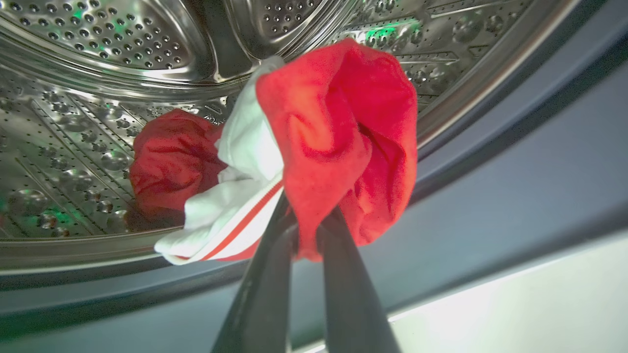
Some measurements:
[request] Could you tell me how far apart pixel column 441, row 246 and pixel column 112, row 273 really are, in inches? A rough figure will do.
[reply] I get 8 inches.
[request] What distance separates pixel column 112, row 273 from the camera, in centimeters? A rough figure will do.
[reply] 15 centimeters from the camera.
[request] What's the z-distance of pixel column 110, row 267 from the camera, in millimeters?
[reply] 146 millimeters or so.
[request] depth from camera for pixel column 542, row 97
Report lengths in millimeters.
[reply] I'd estimate 127 millimeters.
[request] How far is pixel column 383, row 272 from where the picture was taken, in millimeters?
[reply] Depth: 165 millimeters.
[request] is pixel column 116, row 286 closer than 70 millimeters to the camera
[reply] no
